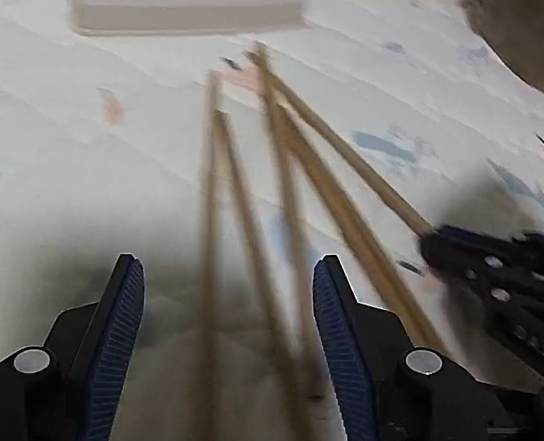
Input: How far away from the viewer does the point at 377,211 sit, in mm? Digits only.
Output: 269
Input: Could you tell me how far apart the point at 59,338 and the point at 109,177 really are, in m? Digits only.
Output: 0.156
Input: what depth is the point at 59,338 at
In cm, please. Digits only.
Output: 8.7
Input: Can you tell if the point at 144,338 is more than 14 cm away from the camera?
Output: Yep.
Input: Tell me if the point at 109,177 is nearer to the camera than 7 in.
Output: Nope.
